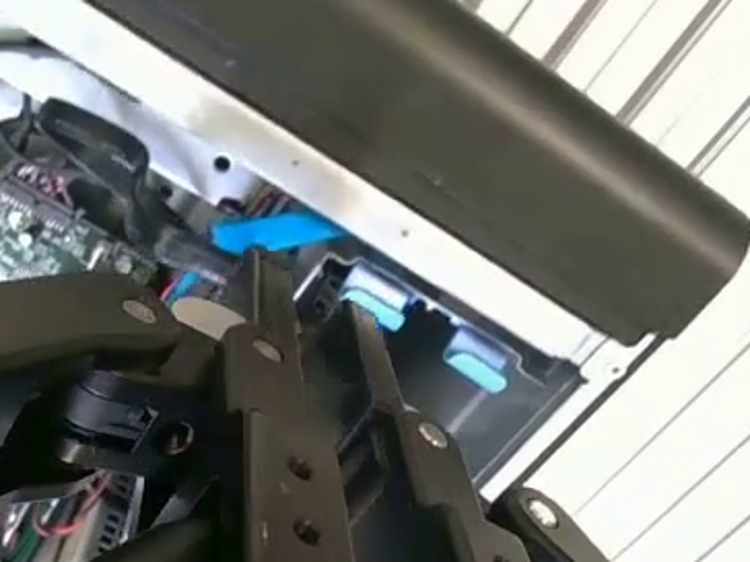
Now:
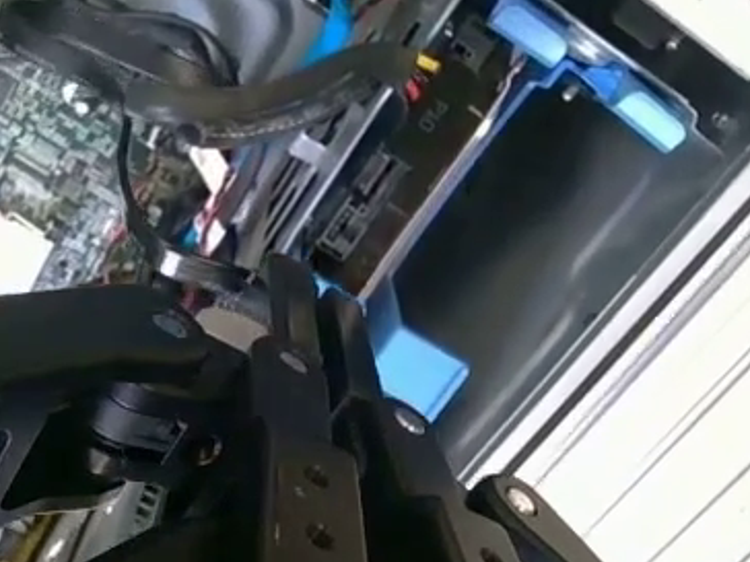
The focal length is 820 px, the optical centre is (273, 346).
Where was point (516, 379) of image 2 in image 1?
hidden
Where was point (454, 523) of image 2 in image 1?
on the gripper
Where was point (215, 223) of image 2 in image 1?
hidden
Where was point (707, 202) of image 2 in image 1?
[526, 435]
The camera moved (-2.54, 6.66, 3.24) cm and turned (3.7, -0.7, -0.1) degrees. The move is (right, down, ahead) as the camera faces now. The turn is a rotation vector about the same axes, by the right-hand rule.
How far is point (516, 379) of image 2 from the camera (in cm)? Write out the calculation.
Match in image 1: hidden, so can't triangulate
Depth ≈ 20.9 cm
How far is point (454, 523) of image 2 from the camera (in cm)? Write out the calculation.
Match in image 1: it moves with the camera, so can't triangulate
Depth ≈ 9.8 cm
